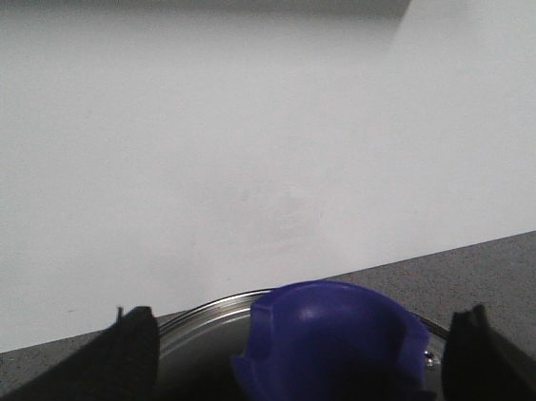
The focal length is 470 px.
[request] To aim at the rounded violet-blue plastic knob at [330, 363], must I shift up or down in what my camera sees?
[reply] Down, in its own frame.
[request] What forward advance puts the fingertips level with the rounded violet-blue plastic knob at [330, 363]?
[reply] Estimated 1.9 cm.
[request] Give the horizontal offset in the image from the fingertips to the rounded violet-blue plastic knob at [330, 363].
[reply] 0.8 cm right, more or less.
